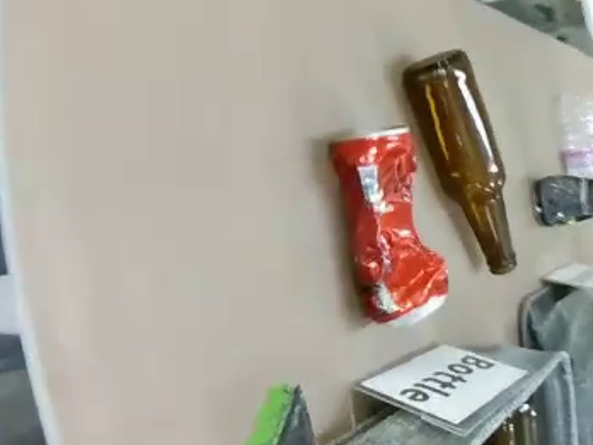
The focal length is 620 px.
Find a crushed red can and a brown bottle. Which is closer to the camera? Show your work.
Crushed red can: at (403, 278), depth ≈ 38.2 cm
Brown bottle: at (440, 82), depth ≈ 45.1 cm
Comparison: 38.2 < 45.1
Closer to the camera: crushed red can
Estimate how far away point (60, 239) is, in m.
0.239
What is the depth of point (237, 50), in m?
0.339
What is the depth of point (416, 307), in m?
0.380
